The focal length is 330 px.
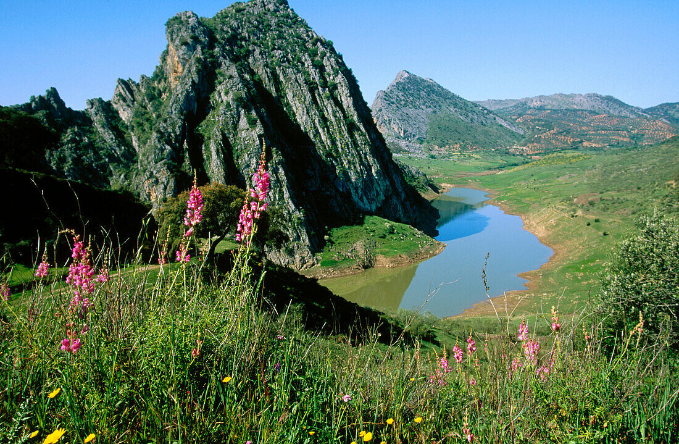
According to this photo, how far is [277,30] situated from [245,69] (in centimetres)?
1572

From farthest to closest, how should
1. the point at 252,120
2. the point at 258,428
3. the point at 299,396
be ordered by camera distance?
1. the point at 252,120
2. the point at 299,396
3. the point at 258,428

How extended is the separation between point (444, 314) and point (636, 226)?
15.9 meters

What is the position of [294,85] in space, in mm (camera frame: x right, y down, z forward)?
(-8031, -24480, 59969)

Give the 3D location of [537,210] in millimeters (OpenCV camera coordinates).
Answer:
(40789, -2284, 68688)

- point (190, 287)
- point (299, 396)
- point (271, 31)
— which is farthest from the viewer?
point (271, 31)

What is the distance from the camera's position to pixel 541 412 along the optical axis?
2455 millimetres

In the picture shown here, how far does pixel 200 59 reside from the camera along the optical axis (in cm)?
5062

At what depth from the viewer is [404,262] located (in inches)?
1764

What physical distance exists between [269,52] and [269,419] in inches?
2737

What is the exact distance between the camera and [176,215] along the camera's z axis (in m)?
16.7

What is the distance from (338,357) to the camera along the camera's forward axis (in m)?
3.56

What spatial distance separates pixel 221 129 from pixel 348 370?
49.9 m

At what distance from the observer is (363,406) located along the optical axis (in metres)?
2.66

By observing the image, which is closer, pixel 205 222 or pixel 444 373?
pixel 444 373

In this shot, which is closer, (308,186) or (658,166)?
(308,186)

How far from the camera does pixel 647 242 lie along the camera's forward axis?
15992 mm

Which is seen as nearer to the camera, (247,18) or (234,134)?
(234,134)

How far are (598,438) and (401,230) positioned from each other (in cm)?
5138

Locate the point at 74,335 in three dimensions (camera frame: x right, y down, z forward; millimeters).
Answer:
(-2053, 877, 2594)

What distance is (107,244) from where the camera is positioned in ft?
43.8

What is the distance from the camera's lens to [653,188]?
187 feet

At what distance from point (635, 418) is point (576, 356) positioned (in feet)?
2.97
